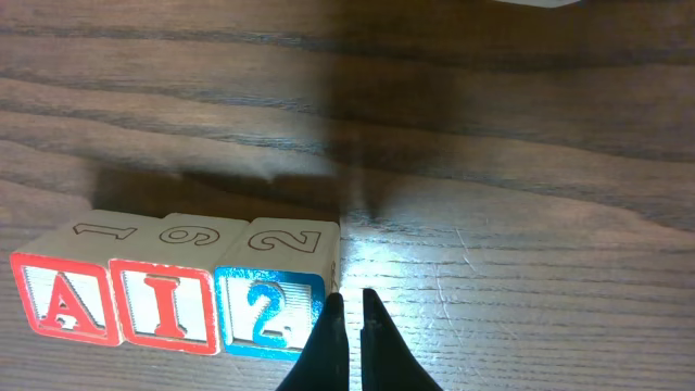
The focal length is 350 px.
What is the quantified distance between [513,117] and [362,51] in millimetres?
46

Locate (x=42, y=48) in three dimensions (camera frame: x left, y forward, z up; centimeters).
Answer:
(9.1, 10.6, 4.4)

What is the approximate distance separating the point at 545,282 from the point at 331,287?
7.1cm

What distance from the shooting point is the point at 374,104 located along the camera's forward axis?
101 millimetres

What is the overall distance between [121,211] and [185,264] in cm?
4.9

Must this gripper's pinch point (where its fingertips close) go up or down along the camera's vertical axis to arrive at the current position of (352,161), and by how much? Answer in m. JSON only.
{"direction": "up", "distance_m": 0.045}

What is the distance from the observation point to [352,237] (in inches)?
4.60

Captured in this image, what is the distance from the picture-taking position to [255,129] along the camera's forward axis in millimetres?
108

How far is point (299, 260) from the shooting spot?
9.5 cm

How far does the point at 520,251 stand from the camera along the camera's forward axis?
0.367 ft

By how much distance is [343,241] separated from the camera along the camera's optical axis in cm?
11.8

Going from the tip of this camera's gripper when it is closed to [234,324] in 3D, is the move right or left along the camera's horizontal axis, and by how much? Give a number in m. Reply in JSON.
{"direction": "left", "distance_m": 0.030}

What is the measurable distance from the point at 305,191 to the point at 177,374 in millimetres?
104

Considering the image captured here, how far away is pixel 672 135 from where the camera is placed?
95mm

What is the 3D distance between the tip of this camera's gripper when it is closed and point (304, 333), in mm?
11

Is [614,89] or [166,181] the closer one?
[614,89]

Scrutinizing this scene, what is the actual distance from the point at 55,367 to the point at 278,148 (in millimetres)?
150

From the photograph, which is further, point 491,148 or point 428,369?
point 428,369

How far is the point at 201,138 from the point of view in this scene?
0.363 ft

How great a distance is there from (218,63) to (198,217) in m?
0.05

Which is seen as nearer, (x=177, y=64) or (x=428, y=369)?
(x=177, y=64)

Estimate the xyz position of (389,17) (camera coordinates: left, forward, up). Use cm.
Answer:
(-1.2, 9.3, 4.7)

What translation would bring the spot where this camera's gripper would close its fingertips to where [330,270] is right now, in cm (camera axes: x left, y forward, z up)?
(0.4, 0.4, 1.3)

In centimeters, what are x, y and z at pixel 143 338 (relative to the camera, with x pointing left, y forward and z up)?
(5.8, 10.2, -4.2)

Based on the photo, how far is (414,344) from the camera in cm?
13.0
